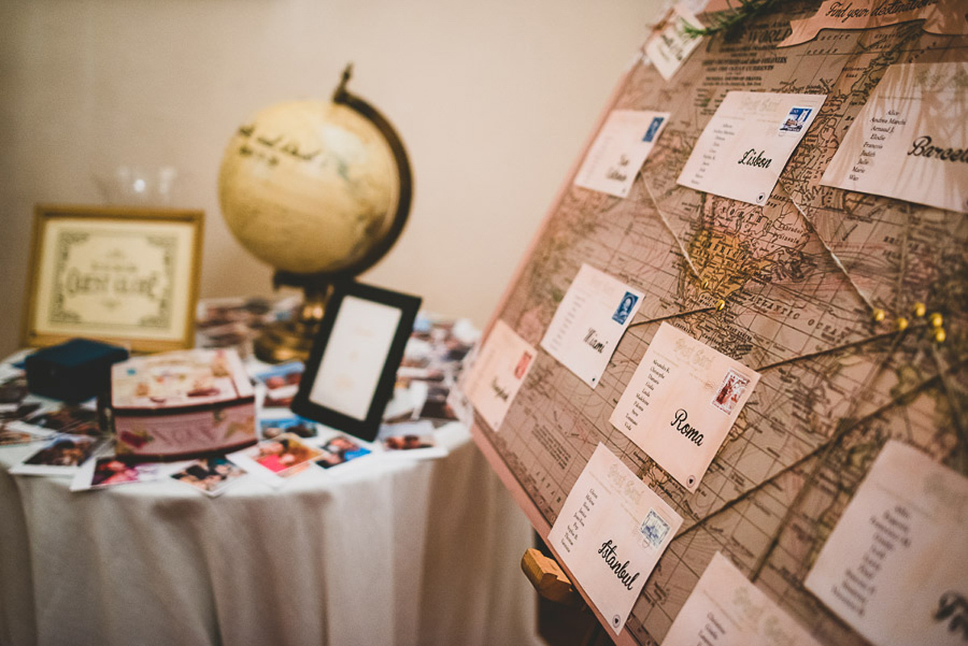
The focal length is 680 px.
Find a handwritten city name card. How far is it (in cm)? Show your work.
Location: (611, 535)
Edges: (602, 443), (615, 634)
Apparent span = sqrt((615 - 602)^2 + (634 - 443)^2) = 191 px
Physical span ≈ 14.4 cm
Depth = focal length * physical span / apparent span = 680 * 14.4 / 191 = 51.3 cm
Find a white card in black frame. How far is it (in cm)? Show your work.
Location: (355, 359)
Edges: (332, 427), (382, 289)
Apparent span = sqrt((382 - 332)^2 + (427 - 289)^2) = 147 px
Physical span ≈ 17.6 cm
Depth = focal length * physical span / apparent span = 680 * 17.6 / 147 = 81.4 cm
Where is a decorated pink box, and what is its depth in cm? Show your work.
Location: (181, 406)
Edges: (111, 411), (255, 399)
Apparent span = sqrt((255 - 111)^2 + (411 - 399)^2) = 144 px
Physical span ≈ 15.3 cm
Depth = focal length * physical span / apparent span = 680 * 15.3 / 144 = 72.2 cm
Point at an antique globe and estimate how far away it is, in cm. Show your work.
Location: (315, 200)
Edges: (282, 360), (347, 69)
Apparent span = sqrt((347 - 282)^2 + (360 - 69)^2) = 298 px
Physical span ≈ 38.0 cm
Depth = focal length * physical span / apparent span = 680 * 38.0 / 298 = 86.7 cm
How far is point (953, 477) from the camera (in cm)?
37.9
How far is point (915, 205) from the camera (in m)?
0.436
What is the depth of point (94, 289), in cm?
93.2
